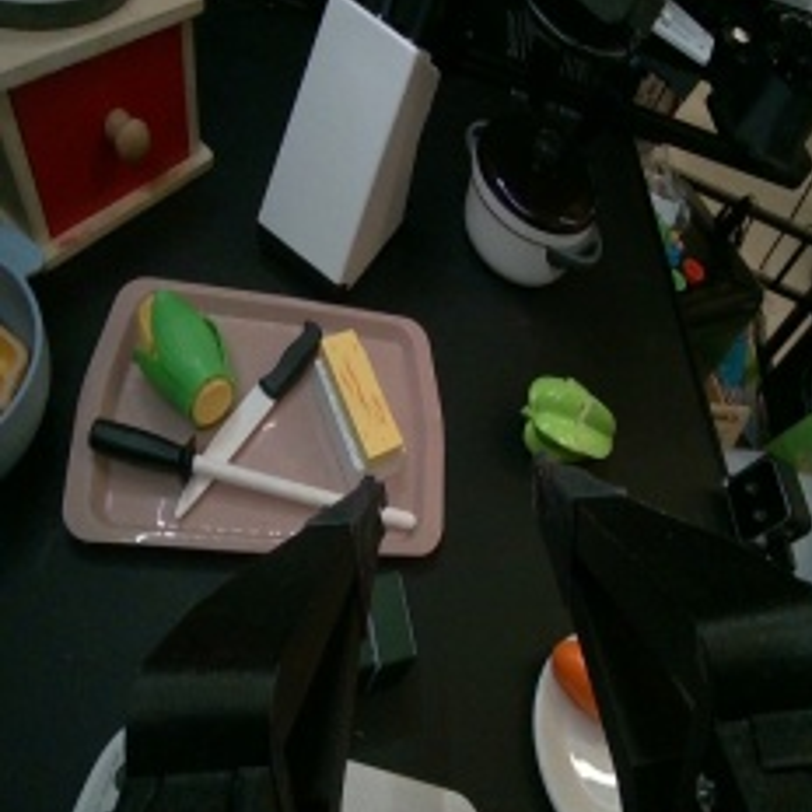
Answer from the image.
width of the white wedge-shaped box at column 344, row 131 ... 3.9in
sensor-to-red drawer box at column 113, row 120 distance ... 14.8in
